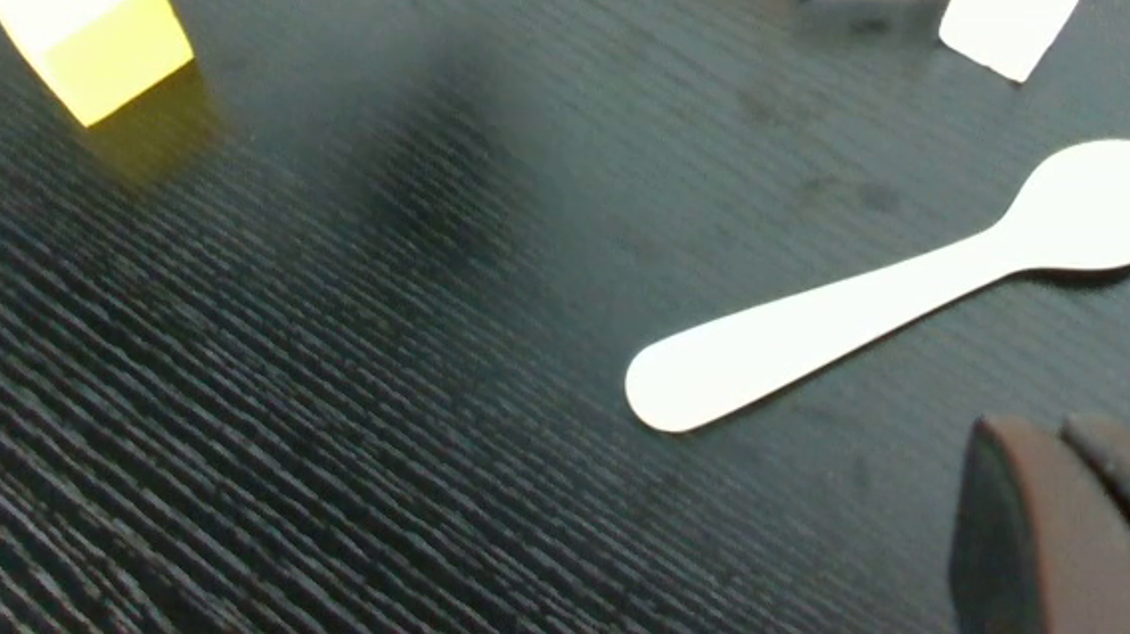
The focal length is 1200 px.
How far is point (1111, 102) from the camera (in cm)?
34.0
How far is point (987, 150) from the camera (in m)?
0.332
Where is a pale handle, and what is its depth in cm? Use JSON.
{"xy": [709, 370], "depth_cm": 29.5}
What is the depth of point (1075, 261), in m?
0.309
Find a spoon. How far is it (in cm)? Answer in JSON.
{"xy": [1103, 205], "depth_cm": 31.7}
